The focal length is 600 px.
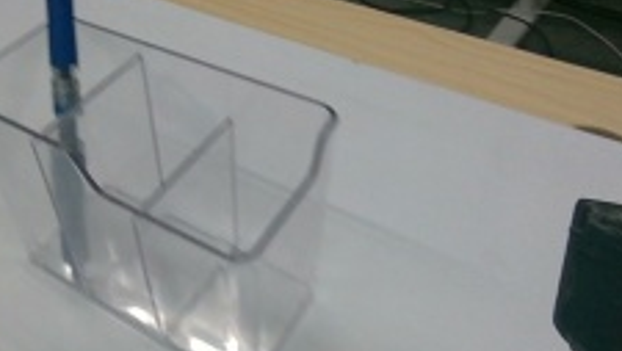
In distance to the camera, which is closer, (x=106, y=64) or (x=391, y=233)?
(x=106, y=64)

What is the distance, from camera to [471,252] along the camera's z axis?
289 mm

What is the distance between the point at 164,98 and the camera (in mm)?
229

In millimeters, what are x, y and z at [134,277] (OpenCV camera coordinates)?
(-64, 37, 210)

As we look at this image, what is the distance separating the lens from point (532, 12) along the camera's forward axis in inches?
62.97

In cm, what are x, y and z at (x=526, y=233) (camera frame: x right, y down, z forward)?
(9.8, 2.7, 30.0)

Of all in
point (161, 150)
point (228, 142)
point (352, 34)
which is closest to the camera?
point (228, 142)

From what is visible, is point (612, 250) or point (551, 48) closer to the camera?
point (612, 250)

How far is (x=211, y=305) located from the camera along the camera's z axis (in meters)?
0.191

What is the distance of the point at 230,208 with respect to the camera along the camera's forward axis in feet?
0.777

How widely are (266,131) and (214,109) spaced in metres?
0.023

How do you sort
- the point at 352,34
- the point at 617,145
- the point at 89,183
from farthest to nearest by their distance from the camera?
the point at 352,34 → the point at 617,145 → the point at 89,183

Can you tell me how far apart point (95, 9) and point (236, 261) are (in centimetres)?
32.9

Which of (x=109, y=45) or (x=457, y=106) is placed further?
(x=457, y=106)

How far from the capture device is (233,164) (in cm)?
22.6

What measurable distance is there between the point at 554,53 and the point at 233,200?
145.5 centimetres

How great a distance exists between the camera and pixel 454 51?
43.5cm

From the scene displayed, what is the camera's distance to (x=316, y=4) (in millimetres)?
478

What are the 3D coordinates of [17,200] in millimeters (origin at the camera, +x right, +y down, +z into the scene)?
(-116, 10, 221)

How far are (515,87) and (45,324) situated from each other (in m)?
0.314

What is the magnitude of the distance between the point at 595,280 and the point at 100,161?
7.63 inches

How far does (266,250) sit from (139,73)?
96 mm

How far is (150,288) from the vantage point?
20.8 centimetres
